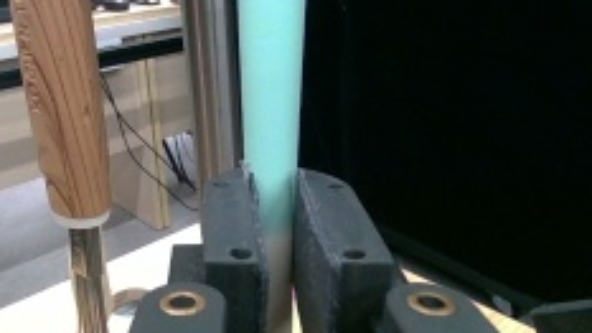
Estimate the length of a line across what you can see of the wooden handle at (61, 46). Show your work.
Real span ≈ 1.8 cm
Edges: (18, 54), (93, 42)
Span in the image = √((93 − 18)² + (54 − 42)²) = 76 px
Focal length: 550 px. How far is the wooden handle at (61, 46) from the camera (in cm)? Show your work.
Distance = focal length × real span ÷ span in the image = 550 × 1.8 ÷ 76 = 13.0 cm
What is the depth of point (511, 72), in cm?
109.2
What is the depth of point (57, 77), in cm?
13.5
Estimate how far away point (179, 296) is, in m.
0.073
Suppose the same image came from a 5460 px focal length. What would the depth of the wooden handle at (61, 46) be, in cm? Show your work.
Distance = focal length × real span ÷ span in the image = 5460 × 1.8 ÷ 76 = 129.3 cm
